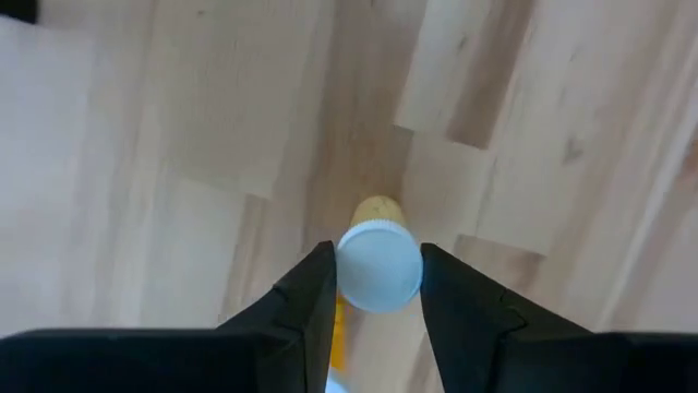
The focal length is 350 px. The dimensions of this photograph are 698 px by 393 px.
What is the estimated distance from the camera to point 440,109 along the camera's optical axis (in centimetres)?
15.0

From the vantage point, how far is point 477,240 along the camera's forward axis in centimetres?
16.1

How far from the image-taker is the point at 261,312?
6.3 centimetres

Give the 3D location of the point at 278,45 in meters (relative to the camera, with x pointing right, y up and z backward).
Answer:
(-0.030, 0.063, -0.145)

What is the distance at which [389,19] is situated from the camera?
0.144 meters

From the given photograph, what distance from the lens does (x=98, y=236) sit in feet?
0.519

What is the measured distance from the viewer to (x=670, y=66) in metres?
0.147

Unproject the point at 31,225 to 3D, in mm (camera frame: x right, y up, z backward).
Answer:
(-144, -12, -157)

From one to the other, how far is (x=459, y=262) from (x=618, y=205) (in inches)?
4.56

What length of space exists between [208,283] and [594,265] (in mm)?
180

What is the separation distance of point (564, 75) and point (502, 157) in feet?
0.138

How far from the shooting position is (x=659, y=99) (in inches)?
5.90

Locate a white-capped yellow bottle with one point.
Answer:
(378, 261)

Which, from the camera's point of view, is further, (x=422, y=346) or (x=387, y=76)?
(x=422, y=346)

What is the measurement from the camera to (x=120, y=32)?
14.3 cm

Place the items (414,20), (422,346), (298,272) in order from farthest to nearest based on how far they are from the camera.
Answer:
(422,346)
(414,20)
(298,272)

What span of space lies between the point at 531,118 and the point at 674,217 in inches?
3.25

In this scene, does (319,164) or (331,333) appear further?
(319,164)
